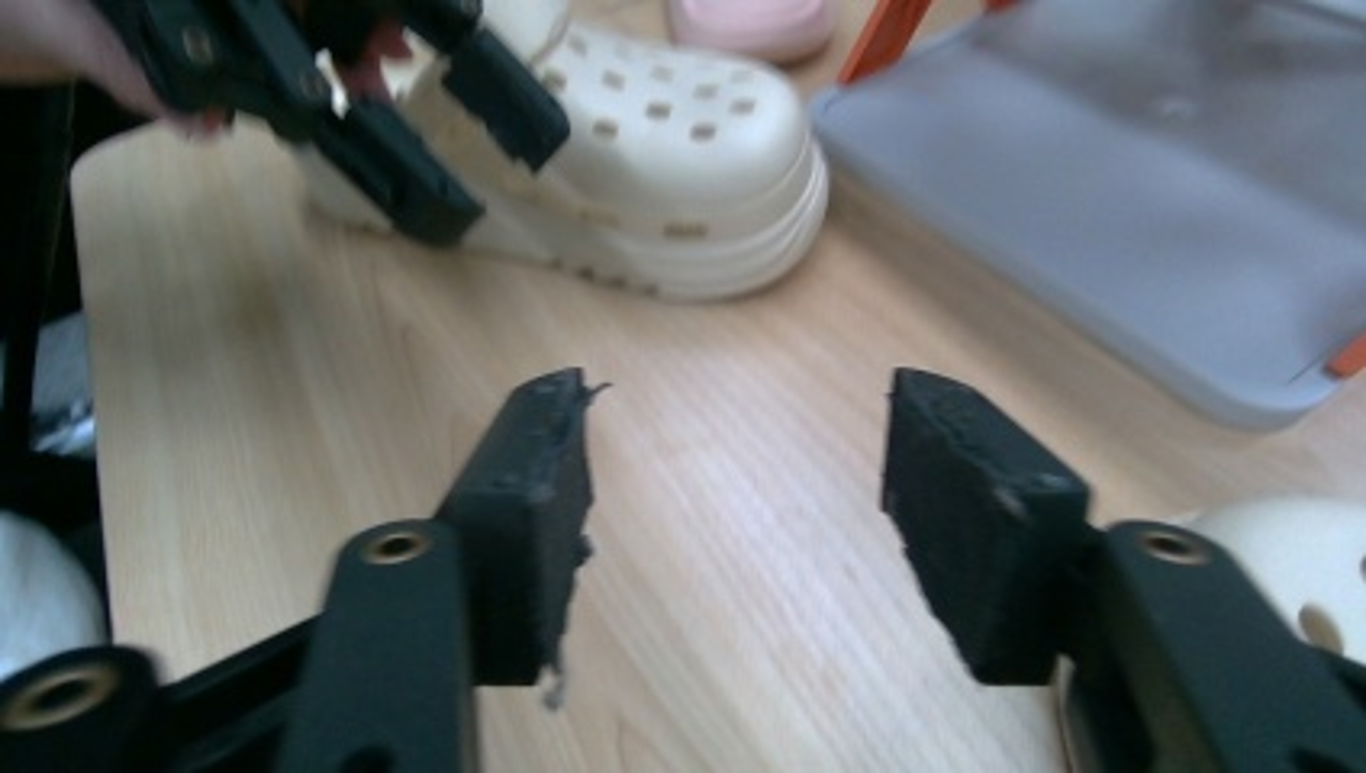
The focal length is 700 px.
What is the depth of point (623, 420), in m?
0.26
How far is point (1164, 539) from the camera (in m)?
0.07
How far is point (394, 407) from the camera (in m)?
0.27
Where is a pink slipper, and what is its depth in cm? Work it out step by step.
Position in the image: (755, 40)
Edge pixels: (674, 32), (829, 32)
Span in the image = 829 − 674 = 155 px
Real span ≈ 8.6 cm
Depth = focal length × real span ÷ span in the image = 700 × 8.6 ÷ 155 = 38.8 cm
